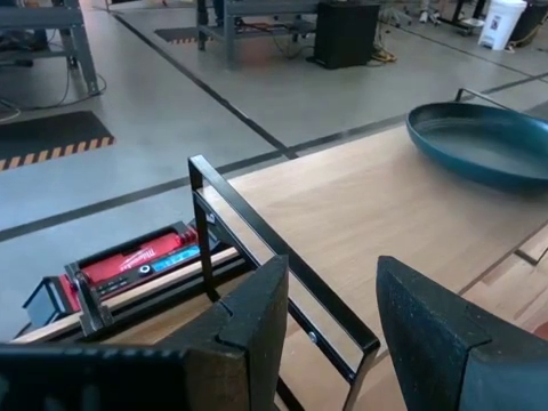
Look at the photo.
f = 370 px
distance camera the shelf at [394, 200]
Round it.
Answer:
~1 foot
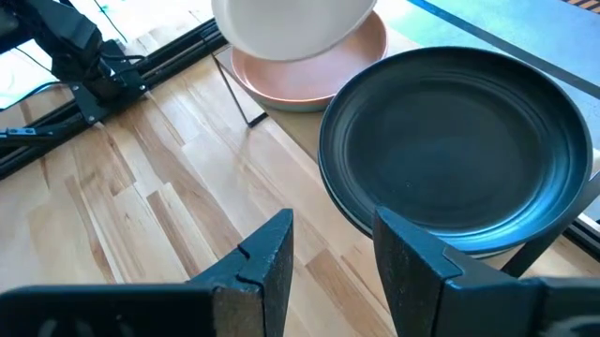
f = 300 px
distance camera the spot at [99, 82]
Round it.
Answer:
~2 feet
